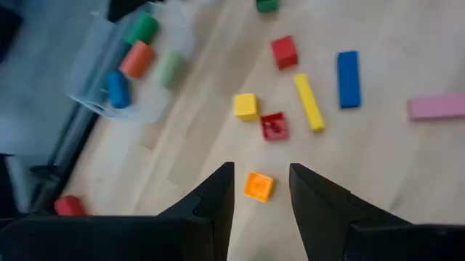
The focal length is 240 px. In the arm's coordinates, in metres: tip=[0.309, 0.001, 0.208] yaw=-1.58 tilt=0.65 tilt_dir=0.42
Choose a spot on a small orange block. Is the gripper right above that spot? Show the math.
Small orange block: at (259, 185)
Where the gripper would land: (293, 183)
Error right in the image ~ -0.042 m
Error up in the image ~ -0.002 m
Image right, in the arm's axes = (cos(yaw), sin(yaw)) = (cos(-1.58), sin(-1.58)) = (-0.009, -1.000)
Image up, in the arm's axes = (-sin(yaw), cos(yaw)) = (1.000, -0.009)
Move = error right * image right + error up * image up = -0.042 * (-0.009, -1.000) + (-0.002) * (1.000, -0.009) = (-0.002, 0.042) m
New position = tip + move = (0.309, 0.001) + (-0.002, 0.042) = (0.307, 0.043) m
Length of the move = sqrt((-0.002)**2 + 0.042**2) = 0.042 m
Lined up (within 0.02 m)? 0.042 >= 0.02, so no
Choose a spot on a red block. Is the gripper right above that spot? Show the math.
Red block: at (274, 126)
Where the gripper would land: (293, 183)
Error right in the image ~ -0.019 m
Error up in the image ~ 0.073 m
Image right, in the arm's axes = (cos(yaw), sin(yaw)) = (cos(-1.58), sin(-1.58)) = (-0.009, -1.000)
Image up, in the arm's axes = (-sin(yaw), cos(yaw)) = (1.000, -0.009)
Move = error right * image right + error up * image up = -0.019 * (-0.009, -1.000) + 0.073 * (1.000, -0.009) = (0.073, 0.018) m
New position = tip + move = (0.309, 0.001) + (0.073, 0.018) = (0.382, 0.019) m
Length of the move = sqrt(0.073**2 + 0.018**2) = 0.075 m
Lined up (within 0.02 m)? 0.075 >= 0.02, so no
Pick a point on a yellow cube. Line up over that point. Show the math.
Yellow cube: at (245, 106)
Where the gripper would land: (293, 183)
Error right in the image ~ -0.053 m
Error up in the image ~ 0.101 m
Image right, in the arm's axes = (cos(yaw), sin(yaw)) = (cos(-1.58), sin(-1.58)) = (-0.009, -1.000)
Image up, in the arm's axes = (-sin(yaw), cos(yaw)) = (1.000, -0.009)
Move = error right * image right + error up * image up = -0.053 * (-0.009, -1.000) + 0.101 * (1.000, -0.009) = (0.101, 0.052) m
New position = tip + move = (0.309, 0.001) + (0.101, 0.052) = (0.410, 0.053) m
Length of the move = sqrt(0.101**2 + 0.052**2) = 0.114 m
Already lined up (within 0.02 m)? 0.114 >= 0.02, so no
